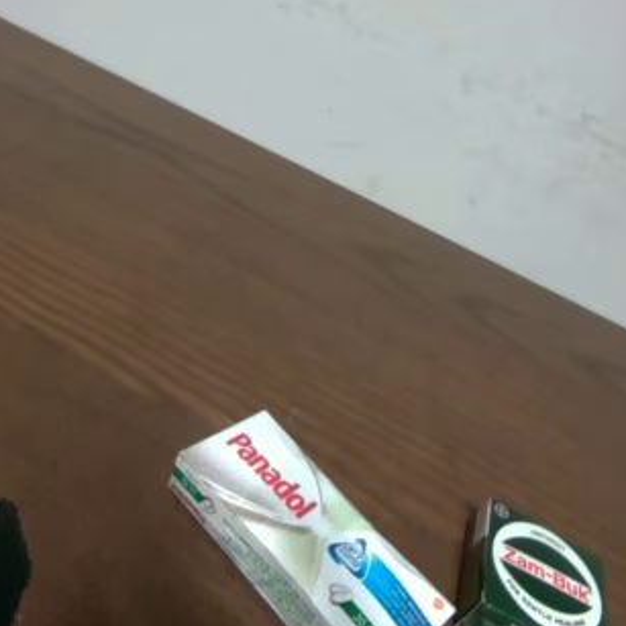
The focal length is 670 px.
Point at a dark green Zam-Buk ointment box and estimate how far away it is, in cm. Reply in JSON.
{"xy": [533, 610], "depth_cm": 28.1}
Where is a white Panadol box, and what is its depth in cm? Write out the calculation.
Location: (361, 608)
Edges: (259, 590), (349, 505)
Size in the image = sqrt((349 - 259)^2 + (590 - 505)^2) = 124 px
Physical size: about 4.9 cm
Depth = focal length * physical size / size in the image = 670 * 4.9 / 124 = 26.5 cm
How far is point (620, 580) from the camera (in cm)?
8.9
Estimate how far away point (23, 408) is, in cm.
29.5
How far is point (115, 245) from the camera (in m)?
0.42
